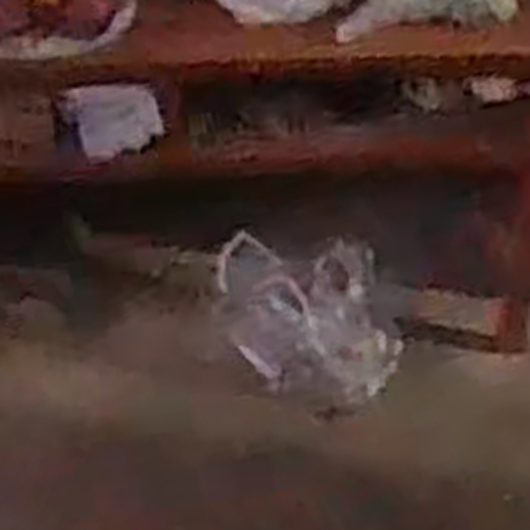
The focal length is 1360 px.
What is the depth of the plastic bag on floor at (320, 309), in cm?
184.3
